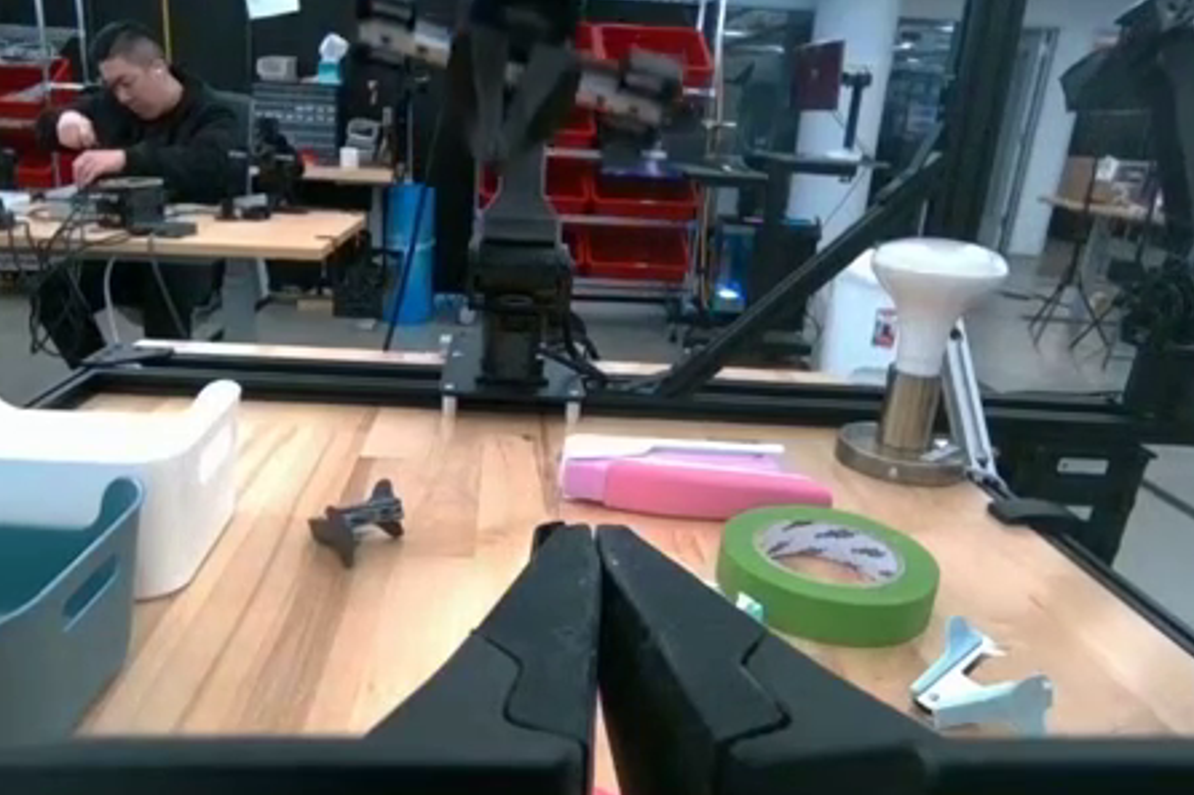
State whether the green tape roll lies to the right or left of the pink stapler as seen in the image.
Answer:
right
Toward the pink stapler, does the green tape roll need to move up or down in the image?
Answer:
up
